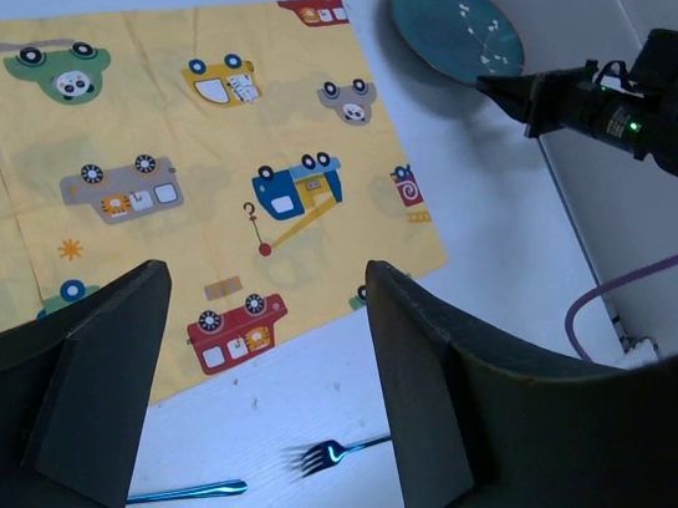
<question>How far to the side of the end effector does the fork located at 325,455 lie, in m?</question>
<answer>Right by 0.046 meters.</answer>
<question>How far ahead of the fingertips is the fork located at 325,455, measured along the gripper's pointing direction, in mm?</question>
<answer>About 33 millimeters.</answer>
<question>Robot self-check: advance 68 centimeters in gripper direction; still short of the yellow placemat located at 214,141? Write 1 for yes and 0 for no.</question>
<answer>0</answer>
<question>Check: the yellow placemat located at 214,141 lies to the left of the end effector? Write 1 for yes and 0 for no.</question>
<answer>1</answer>
